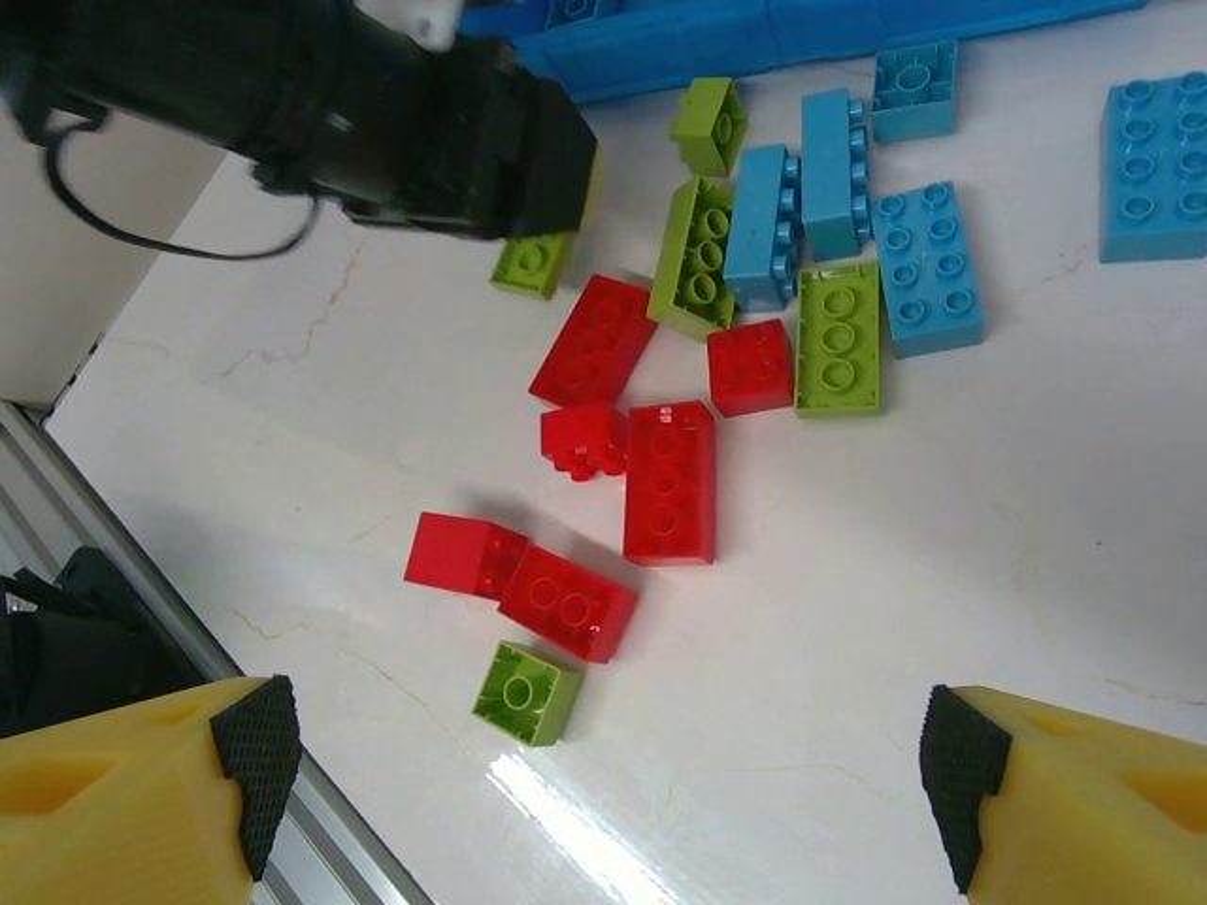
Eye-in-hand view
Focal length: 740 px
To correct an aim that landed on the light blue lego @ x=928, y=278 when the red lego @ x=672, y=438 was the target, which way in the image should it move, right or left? left
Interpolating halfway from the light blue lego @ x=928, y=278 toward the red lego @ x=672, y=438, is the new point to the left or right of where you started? left
